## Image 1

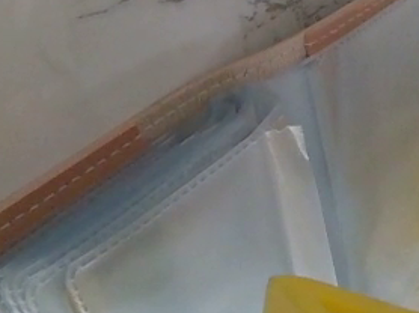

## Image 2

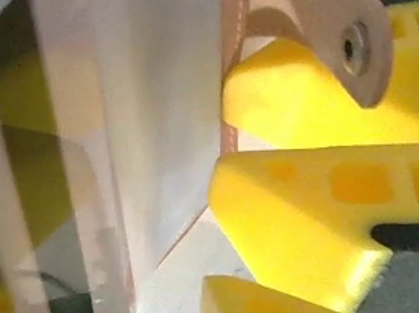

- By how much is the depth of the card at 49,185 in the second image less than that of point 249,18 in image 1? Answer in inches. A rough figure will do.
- 2 inches
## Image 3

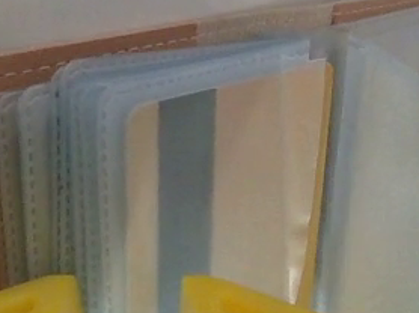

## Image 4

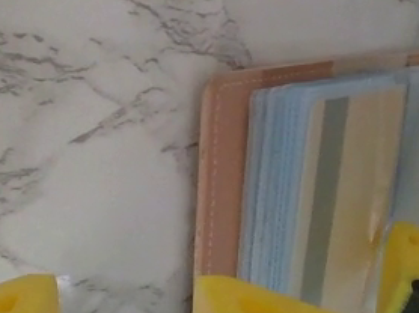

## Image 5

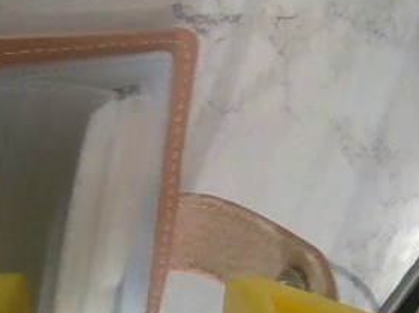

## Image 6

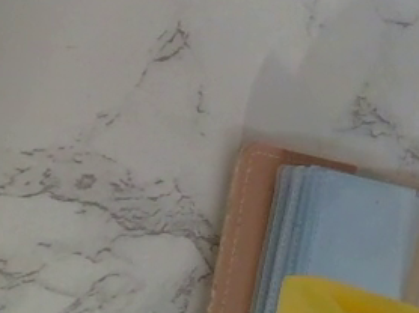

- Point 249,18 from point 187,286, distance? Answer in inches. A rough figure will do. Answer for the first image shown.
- approximately 2 inches
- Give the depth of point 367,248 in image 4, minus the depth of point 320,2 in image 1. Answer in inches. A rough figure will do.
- 3 inches
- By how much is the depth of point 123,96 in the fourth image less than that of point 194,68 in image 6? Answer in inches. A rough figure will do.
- 1 inch
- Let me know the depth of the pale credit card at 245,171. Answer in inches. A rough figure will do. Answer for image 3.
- approximately 4 inches
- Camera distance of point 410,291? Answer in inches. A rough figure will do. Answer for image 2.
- approximately 4 inches
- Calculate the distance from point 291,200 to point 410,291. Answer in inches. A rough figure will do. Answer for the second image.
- approximately 1 inch
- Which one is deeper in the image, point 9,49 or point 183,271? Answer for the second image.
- point 183,271
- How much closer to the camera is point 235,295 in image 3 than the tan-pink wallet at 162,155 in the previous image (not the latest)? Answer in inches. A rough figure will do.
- 2 inches
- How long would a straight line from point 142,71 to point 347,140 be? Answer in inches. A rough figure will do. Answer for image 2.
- approximately 3 inches
